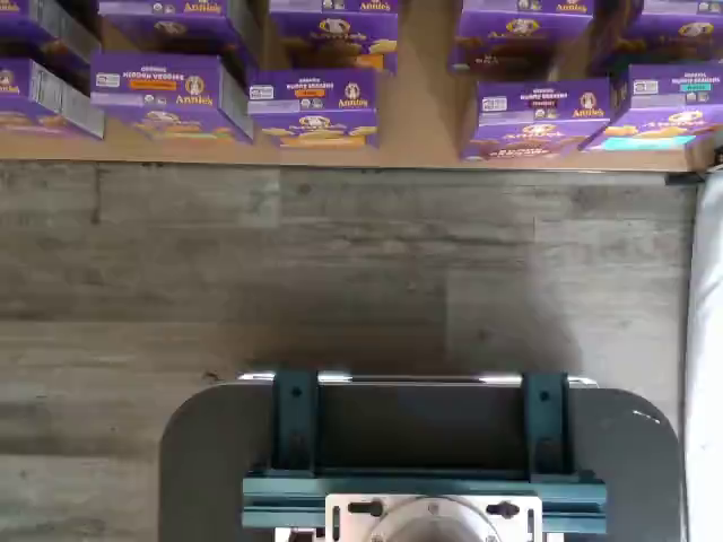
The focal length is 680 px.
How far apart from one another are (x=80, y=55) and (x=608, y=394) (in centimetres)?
72.7

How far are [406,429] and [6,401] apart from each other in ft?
2.195

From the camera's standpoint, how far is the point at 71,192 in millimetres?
998

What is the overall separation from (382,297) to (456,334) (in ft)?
0.395

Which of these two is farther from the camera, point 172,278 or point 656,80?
point 172,278

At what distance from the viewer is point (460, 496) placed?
23.37 inches

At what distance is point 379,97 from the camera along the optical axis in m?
0.898

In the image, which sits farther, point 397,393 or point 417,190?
point 417,190

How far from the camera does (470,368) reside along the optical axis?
982 millimetres

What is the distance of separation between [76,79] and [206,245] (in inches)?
10.83

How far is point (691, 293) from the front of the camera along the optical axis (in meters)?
0.959

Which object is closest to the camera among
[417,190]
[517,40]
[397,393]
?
[397,393]

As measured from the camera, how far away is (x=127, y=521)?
1.008 metres

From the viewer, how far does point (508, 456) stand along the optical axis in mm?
663

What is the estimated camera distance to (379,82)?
0.898 metres

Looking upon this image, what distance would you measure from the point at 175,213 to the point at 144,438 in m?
0.332

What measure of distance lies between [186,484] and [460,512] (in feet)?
0.889

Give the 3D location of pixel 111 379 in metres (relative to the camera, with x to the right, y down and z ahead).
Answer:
(-0.380, 0.142, 1.003)

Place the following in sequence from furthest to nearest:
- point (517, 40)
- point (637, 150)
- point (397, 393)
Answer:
point (637, 150) > point (517, 40) > point (397, 393)

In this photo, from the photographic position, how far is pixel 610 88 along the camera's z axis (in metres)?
0.746

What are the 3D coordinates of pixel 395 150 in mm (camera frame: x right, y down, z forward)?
(33, -175, 899)

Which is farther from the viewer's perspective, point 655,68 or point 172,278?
point 172,278

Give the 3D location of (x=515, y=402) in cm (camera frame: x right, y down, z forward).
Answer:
(14.1, 11.6, 66.6)
